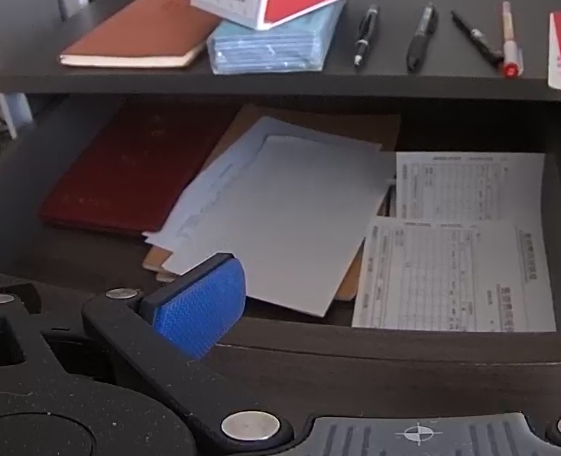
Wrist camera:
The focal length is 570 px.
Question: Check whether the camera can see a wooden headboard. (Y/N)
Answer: N

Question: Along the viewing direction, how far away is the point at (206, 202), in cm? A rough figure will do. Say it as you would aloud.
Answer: Fifty-seven centimetres

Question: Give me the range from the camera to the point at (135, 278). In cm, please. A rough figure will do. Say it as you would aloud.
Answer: Fifty-one centimetres

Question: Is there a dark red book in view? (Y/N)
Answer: Y

